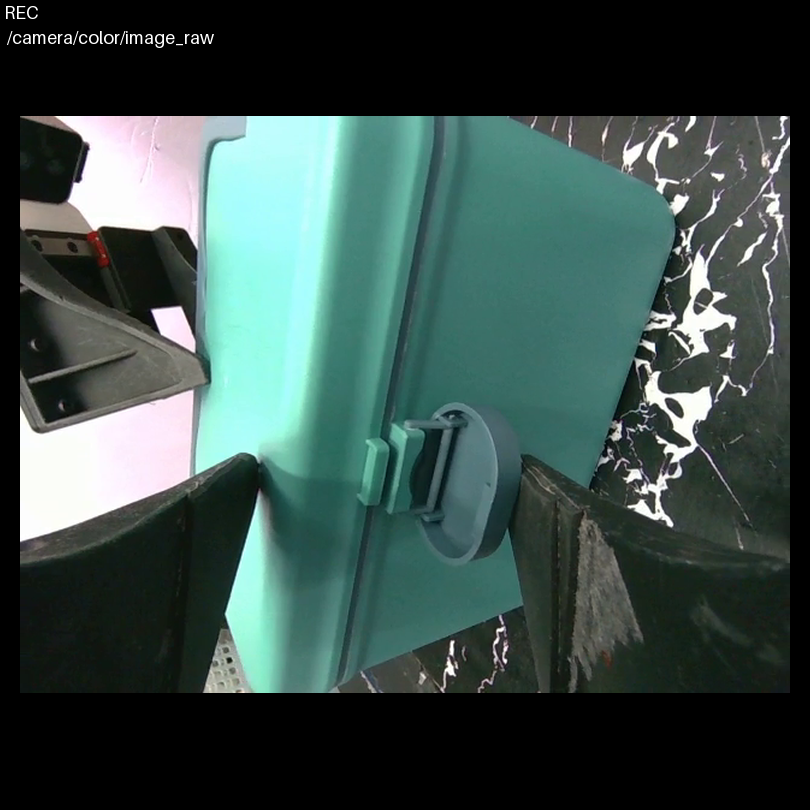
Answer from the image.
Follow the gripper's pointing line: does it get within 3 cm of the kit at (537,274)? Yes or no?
no

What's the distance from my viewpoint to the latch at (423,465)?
around 14.0 cm

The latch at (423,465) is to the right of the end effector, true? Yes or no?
yes

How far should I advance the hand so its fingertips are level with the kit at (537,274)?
around 4.6 cm

